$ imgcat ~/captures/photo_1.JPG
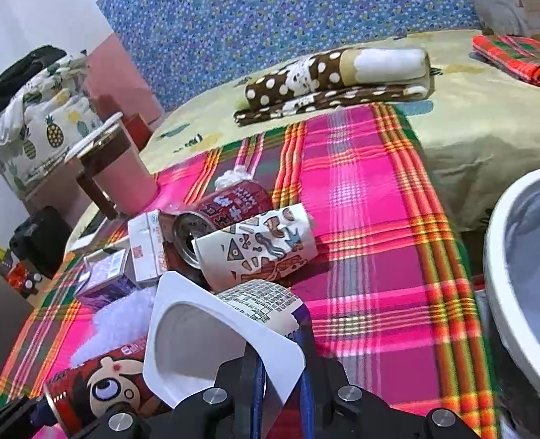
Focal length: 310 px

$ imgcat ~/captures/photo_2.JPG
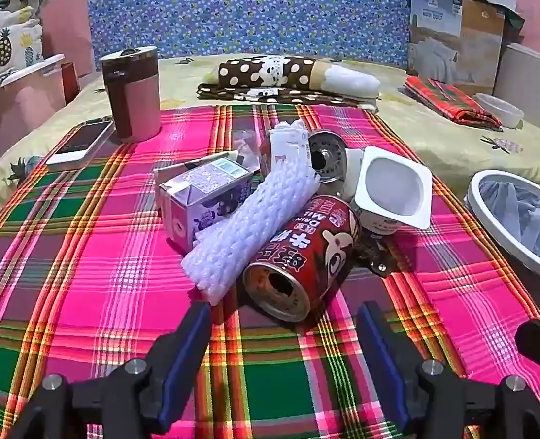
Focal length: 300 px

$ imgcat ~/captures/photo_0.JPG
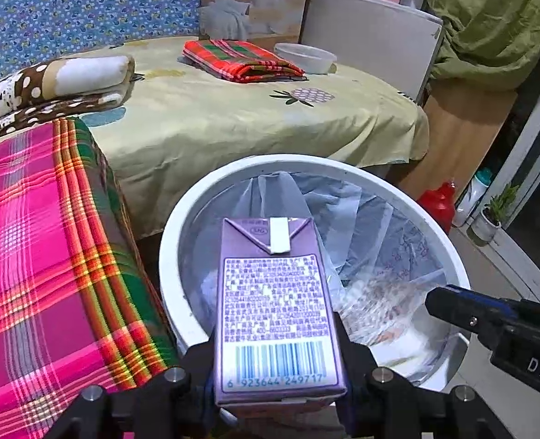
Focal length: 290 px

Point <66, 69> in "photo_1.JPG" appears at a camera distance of 94.2cm.
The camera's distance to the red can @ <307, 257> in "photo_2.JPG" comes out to 17.7cm.
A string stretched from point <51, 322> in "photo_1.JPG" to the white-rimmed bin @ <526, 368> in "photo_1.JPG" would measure 50.6cm.
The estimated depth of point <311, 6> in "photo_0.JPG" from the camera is 101.5cm.
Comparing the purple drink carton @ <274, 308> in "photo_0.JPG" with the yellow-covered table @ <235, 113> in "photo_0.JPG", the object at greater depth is the yellow-covered table.
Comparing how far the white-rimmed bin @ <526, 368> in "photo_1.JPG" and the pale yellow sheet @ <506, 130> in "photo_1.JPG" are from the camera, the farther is the pale yellow sheet.
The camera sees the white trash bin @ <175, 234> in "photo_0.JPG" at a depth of 18.3cm.
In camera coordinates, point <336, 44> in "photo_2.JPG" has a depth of 131.4cm.
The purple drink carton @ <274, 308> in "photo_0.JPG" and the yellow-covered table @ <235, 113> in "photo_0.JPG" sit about 50.5cm from each other.
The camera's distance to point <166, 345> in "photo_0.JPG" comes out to 13.8cm.
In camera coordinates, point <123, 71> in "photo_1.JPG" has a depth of 138.8cm.
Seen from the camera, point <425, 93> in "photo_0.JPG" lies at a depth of 84.9cm.
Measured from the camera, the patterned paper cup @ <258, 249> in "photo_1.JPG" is 20.5cm away.
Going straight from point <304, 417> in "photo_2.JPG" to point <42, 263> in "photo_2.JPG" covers 25.3cm.
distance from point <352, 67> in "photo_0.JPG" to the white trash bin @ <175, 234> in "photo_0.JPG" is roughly 112.5cm
